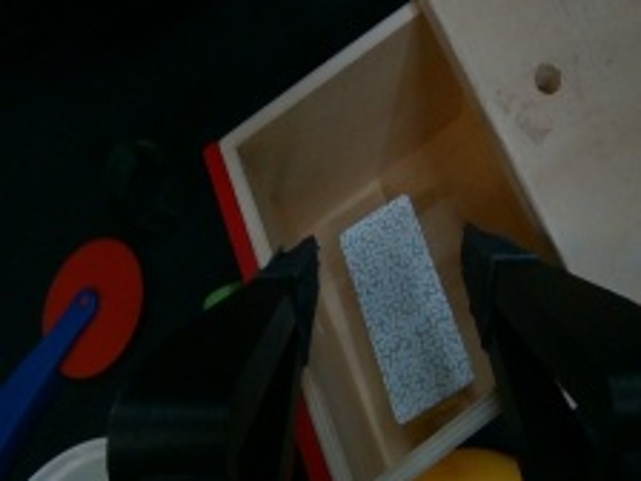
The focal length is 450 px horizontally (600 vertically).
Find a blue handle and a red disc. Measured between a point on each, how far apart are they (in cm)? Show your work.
Blue handle: at (44, 365), depth ≈ 23.7 cm
Red disc: at (101, 296), depth ≈ 25.2 cm
Difference across the image ≈ 3.3 cm
Depth difference = 25.2 - 23.7 = 1.5 cm
Total distance = sqrt(difference across the image^2 + depth difference^2) = sqrt(3.3^2 + 1.5^2) = 3.6 cm
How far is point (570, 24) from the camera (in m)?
0.158
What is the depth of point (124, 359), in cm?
24.5
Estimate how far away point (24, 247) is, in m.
0.270
